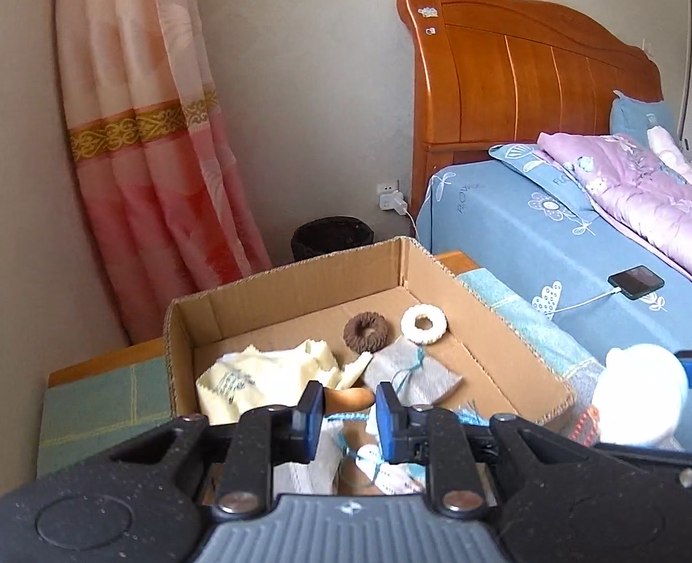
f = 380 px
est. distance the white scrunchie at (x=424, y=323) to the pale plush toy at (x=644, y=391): 26 centimetres
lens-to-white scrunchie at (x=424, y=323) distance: 37 centimetres
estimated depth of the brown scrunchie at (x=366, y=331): 37 centimetres
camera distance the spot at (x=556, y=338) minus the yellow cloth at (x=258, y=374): 5 centimetres
